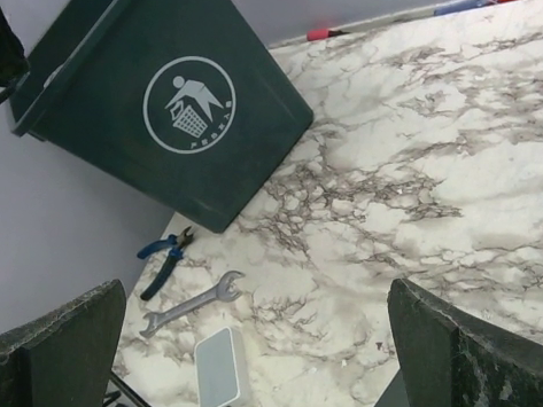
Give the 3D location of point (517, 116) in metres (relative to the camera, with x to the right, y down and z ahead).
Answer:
(0.282, -0.100, 0.519)

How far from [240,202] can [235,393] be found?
304 millimetres

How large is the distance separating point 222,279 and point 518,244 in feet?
1.35

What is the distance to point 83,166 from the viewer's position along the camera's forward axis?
2.601 ft

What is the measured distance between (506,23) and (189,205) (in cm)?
50.2

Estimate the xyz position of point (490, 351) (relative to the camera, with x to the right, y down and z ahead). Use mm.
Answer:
(41, 28, 82)

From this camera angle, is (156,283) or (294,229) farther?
(156,283)

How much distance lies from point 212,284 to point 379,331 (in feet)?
0.99

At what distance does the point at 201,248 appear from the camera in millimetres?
765

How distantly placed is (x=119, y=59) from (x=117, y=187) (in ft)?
1.14

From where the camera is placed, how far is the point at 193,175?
65.9cm

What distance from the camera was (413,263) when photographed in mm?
504

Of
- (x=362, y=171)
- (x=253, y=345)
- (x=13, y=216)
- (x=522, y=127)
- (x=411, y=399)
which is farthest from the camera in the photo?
(x=13, y=216)

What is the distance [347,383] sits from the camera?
0.48m

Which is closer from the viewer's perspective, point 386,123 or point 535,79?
point 535,79

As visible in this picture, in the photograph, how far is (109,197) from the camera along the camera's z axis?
82.8 cm

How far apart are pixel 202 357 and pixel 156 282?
217 mm

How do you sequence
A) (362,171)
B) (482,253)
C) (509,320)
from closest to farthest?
1. (509,320)
2. (482,253)
3. (362,171)

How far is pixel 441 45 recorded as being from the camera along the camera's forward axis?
0.66m

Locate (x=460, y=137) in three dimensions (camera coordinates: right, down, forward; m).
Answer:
(0.231, -0.081, 0.553)

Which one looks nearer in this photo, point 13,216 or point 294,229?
point 294,229

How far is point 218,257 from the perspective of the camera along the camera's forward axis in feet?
2.37

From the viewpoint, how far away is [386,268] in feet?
1.71
